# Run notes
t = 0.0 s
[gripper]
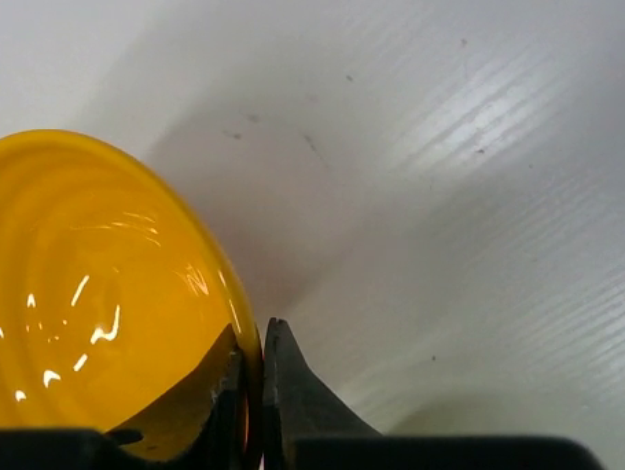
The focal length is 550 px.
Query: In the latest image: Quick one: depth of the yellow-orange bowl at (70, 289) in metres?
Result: 0.181 m
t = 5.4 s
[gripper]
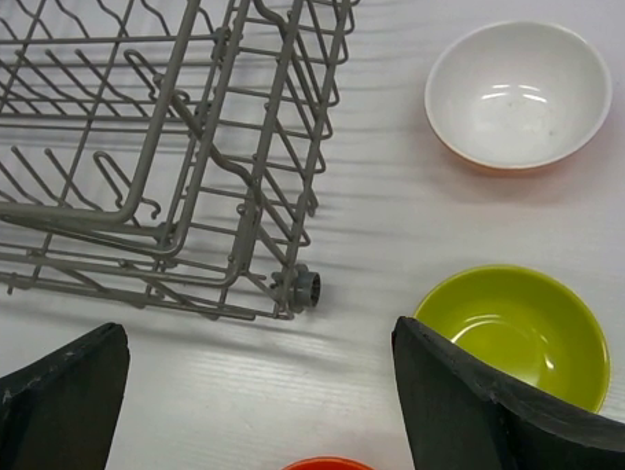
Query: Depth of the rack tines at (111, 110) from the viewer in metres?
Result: 0.481 m
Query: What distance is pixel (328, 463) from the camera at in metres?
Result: 0.313 m
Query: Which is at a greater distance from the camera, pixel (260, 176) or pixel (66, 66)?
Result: pixel (66, 66)
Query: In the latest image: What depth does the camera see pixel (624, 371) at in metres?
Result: 0.349 m
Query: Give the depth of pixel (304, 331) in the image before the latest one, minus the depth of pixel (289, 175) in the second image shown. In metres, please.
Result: -0.227 m
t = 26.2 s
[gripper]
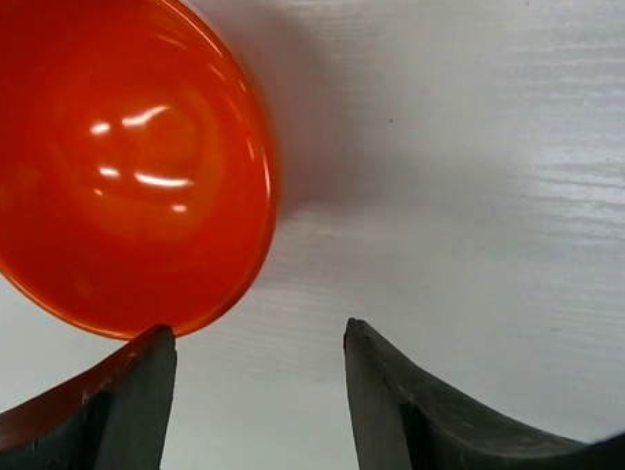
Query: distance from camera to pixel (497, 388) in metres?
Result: 0.217 m
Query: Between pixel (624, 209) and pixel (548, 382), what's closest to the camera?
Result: pixel (624, 209)
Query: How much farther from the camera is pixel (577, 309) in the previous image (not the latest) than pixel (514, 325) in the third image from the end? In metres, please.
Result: 0.127 m
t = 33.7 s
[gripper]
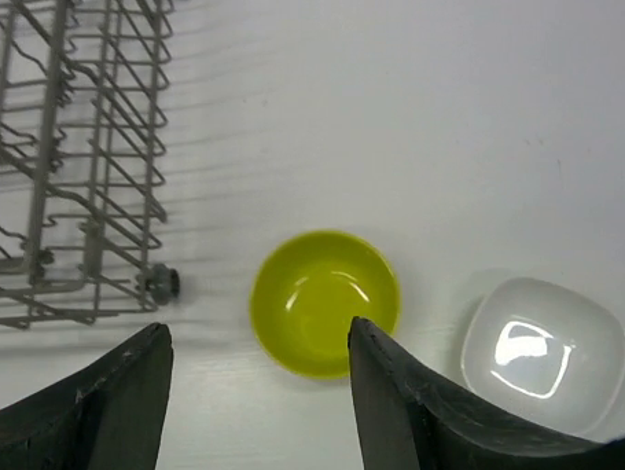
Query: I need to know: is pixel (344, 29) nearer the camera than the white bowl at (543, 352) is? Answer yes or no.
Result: no
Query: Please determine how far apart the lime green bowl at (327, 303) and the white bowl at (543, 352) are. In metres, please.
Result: 0.168 m
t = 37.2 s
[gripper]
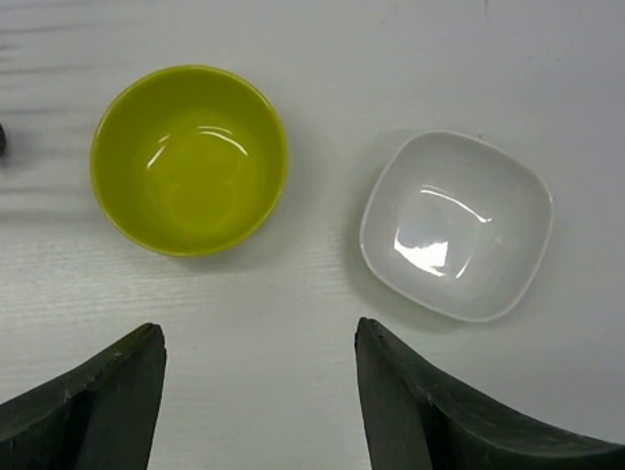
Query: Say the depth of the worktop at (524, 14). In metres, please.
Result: 0.389 m
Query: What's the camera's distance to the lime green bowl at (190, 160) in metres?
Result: 0.350 m
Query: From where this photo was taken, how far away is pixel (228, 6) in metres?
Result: 0.379 m
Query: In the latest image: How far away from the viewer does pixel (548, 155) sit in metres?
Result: 0.372 m
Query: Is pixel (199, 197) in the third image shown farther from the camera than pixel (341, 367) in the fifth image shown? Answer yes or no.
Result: no
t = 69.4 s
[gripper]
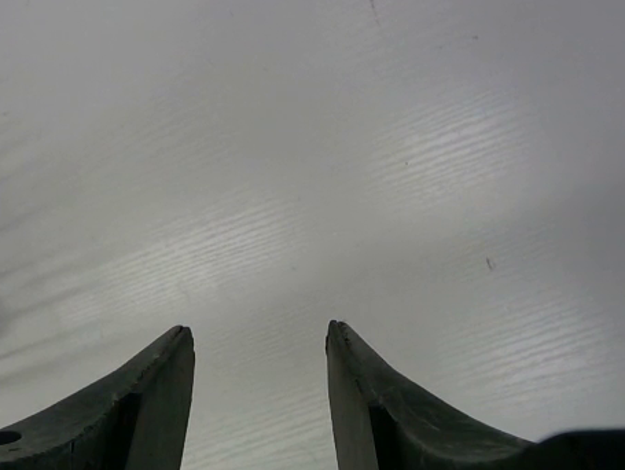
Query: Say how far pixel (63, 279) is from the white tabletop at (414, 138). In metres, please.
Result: 0.250 m
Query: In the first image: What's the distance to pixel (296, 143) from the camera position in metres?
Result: 0.213 m
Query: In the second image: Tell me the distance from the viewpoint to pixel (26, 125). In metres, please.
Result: 0.501 m
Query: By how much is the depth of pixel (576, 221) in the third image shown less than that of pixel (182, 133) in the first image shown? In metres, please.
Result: 0.037 m
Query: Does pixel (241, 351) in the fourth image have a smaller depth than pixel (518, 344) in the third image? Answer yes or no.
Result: no
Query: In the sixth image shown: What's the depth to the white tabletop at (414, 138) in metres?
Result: 0.327 m
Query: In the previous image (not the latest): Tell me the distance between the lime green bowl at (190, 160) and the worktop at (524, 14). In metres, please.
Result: 0.250 m
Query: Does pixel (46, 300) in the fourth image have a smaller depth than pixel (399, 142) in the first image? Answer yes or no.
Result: no
